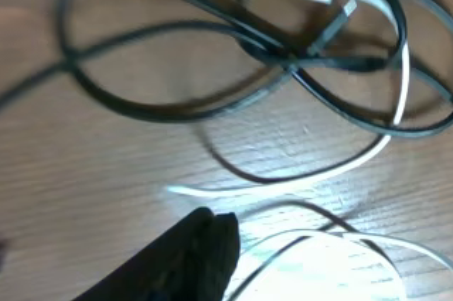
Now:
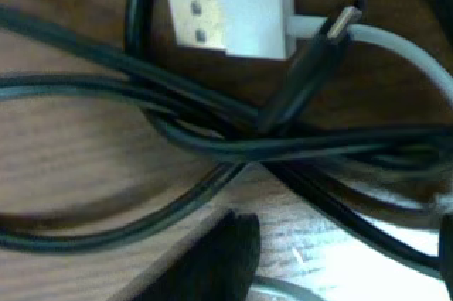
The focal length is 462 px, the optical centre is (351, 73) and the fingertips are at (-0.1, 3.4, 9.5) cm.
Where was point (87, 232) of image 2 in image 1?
[201, 111]
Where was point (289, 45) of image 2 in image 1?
out of view
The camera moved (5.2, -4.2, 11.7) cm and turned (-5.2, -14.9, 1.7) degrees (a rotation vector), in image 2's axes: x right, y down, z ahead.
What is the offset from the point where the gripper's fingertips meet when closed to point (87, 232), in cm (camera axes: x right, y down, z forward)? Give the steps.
Same point in image 1: (201, 111)
Lens distortion: small
Corrected for the turn = (201, 111) rotated by (5.2, 14.9, -1.7) degrees = (327, 70)
Shift in x = 327 - 87 = 240 px
Pixels from centre = 327 - 351 = -24 px
Depth = (focal length * move right - pixels from centre * move ahead) / shift = (462 * 5.2 - (-24) * 11.7) / 240 = (2402.4 - (-280.8)) / 240 = 2683.2 / 240 = 11.2 cm
Right of the camera = (x - centre x) * depth / focal length = (87 - 351) * 11.2 / 462 = -6.4 cm
Down from the camera = (y - centre y) * depth / focal length = (232 - 73) * 11.2 / 462 = 3.9 cm
From the fingertips = (right, down, depth) - fingertips = (-6.4, 3.9, 11.2) - (-0.1, 3.4, 9.5) = (-6.3, 0.5, 1.7) cm
Would the fingertips close on that exact spot? no
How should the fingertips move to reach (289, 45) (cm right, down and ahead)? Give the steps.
Same point in image 1: out of view, so can't triangulate
Depth: about 10.1 cm
Right of the camera = (x - centre x) * depth / focal length = (289 - 351) * 10.1 / 462 = -1.4 cm
Down from the camera = (y - centre y) * depth / focal length = (45 - 73) * 10.1 / 462 = -0.6 cm
From the fingertips = (right, down, depth) - fingertips = (-1.4, -0.6, 10.1) - (-0.1, 3.4, 9.5) = (-1.3, -4.0, 0.6) cm
Would the fingertips close on that exact spot? no
